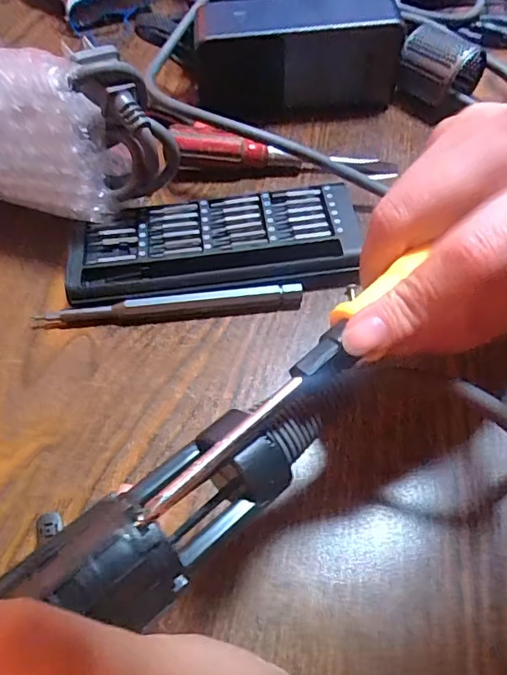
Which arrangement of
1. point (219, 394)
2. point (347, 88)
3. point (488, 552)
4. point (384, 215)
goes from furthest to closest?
point (347, 88), point (219, 394), point (488, 552), point (384, 215)

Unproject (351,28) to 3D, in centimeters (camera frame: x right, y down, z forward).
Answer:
(5.9, -18.7, 32.4)

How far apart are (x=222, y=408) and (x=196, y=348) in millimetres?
36

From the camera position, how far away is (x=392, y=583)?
0.616ft

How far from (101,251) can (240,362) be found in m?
0.102

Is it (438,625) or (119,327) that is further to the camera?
(119,327)

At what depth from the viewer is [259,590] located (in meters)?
0.186

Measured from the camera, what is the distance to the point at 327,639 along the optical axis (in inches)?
6.96

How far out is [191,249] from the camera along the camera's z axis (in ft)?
0.897

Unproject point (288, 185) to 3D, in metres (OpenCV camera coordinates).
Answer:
(0.022, -0.095, 0.328)

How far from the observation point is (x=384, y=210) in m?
0.166

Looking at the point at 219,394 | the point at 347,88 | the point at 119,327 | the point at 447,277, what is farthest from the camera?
the point at 347,88

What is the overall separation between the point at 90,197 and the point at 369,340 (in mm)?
185

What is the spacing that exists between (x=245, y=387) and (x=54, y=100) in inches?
6.19

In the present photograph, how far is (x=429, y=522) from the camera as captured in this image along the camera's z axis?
19.9 centimetres

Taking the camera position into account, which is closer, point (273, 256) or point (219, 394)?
point (219, 394)

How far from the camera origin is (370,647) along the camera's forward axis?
0.575 feet

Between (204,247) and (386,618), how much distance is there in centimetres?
19.0

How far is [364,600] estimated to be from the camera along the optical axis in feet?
0.605

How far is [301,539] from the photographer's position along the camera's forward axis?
0.196 metres

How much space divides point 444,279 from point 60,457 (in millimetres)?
172

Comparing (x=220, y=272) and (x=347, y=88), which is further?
(x=347, y=88)

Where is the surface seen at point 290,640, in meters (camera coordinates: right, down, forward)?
(0.013, 0.108, 0.177)
